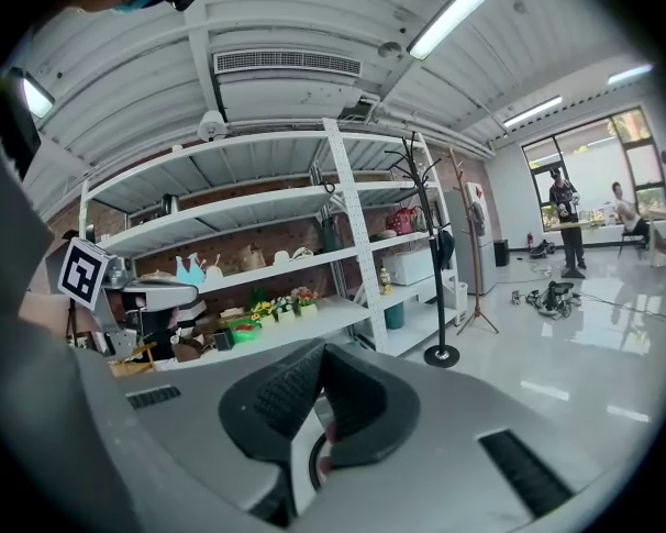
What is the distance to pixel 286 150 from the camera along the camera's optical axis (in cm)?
103.7

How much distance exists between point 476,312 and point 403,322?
712 mm

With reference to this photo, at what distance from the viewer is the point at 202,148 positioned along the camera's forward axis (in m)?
0.70

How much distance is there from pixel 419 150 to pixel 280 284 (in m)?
1.86

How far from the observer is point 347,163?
1005 mm

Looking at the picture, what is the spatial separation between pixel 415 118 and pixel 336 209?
1.70m

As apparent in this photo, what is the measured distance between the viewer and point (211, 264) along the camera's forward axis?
1.30 metres

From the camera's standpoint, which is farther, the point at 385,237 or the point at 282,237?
the point at 282,237

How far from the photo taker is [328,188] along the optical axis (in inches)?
37.28

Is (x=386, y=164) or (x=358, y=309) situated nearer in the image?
(x=358, y=309)

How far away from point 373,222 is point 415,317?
111.4cm

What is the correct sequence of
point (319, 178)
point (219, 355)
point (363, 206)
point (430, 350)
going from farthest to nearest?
point (363, 206) → point (319, 178) → point (430, 350) → point (219, 355)

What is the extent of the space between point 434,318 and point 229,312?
187.6 cm

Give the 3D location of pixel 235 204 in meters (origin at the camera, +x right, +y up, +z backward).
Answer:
(-0.523, 0.330, -0.783)

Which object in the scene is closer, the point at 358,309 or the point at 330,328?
the point at 330,328

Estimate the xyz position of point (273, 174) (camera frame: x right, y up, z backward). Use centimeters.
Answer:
(-54.3, 84.0, -133.8)

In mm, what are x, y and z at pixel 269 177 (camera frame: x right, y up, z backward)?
(-586, 827, -1370)

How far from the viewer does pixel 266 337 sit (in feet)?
3.10

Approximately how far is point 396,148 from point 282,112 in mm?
1184

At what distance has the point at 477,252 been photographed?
1755mm

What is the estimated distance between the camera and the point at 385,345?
3.677ft

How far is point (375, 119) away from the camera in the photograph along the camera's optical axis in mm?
1559

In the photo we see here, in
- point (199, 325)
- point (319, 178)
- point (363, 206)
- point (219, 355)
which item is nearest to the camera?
point (219, 355)
